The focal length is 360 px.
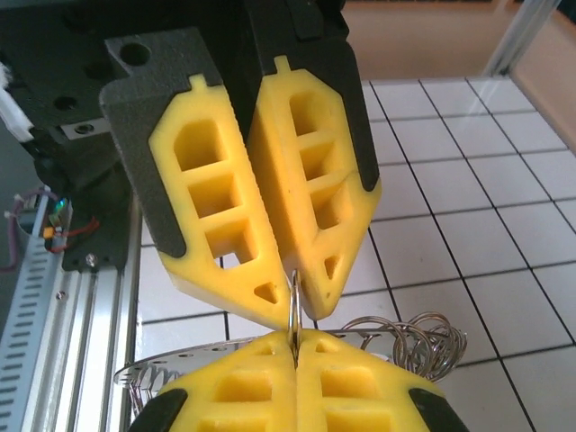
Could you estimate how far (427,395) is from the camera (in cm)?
6.0

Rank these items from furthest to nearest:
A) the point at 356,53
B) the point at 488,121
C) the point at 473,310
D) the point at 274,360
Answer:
the point at 356,53
the point at 488,121
the point at 473,310
the point at 274,360

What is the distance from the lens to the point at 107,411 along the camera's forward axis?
34.4 centimetres

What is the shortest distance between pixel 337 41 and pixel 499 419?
16.79 inches

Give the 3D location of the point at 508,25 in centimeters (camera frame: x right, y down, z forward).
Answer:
(44.1, -38.7, 70.2)

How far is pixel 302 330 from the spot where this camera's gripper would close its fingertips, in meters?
0.008

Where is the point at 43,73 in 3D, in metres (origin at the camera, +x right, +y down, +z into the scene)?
(-0.058, -0.035, 0.083)

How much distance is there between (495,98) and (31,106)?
2.525 ft

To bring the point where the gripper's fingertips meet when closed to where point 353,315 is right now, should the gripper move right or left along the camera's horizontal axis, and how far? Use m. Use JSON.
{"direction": "right", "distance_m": 0.075}

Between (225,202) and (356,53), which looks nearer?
(225,202)

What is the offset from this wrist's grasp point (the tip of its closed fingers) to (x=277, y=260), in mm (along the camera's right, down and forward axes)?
(-5, -25, -7)

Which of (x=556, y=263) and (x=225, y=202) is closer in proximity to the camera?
(x=225, y=202)

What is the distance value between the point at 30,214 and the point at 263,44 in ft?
1.643

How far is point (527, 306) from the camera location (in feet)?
1.436

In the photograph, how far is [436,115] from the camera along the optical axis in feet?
2.071

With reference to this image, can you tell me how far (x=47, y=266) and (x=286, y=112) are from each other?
17.63 inches

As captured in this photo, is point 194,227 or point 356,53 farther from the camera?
point 356,53

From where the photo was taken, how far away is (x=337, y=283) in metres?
0.092

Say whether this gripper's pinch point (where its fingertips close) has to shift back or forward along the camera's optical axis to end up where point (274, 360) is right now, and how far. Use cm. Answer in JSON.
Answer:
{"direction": "back", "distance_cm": 1.9}

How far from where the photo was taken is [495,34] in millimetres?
715

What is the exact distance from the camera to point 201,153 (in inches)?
3.45

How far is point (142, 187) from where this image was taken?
0.245 ft

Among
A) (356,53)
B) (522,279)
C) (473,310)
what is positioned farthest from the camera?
(356,53)

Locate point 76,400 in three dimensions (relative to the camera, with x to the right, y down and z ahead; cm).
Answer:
(-20.8, 17.8, 34.8)

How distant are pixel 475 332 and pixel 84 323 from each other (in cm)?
44.7

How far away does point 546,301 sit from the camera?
443mm

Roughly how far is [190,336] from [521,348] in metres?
0.379
